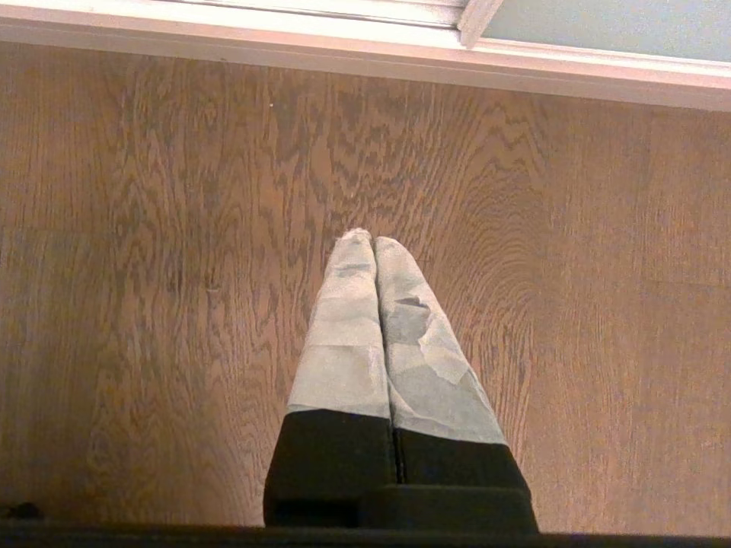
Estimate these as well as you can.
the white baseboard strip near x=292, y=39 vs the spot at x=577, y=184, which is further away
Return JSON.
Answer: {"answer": "spot at x=577, y=184"}
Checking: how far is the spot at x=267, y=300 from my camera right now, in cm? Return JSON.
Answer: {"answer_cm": 59.8}
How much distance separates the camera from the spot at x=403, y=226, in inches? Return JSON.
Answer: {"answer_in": 24.4}
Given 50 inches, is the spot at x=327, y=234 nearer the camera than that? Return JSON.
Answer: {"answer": true}
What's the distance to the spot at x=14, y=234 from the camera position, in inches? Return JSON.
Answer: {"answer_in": 22.1}
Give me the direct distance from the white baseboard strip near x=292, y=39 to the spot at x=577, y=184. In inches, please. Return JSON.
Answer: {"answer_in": 15.8}
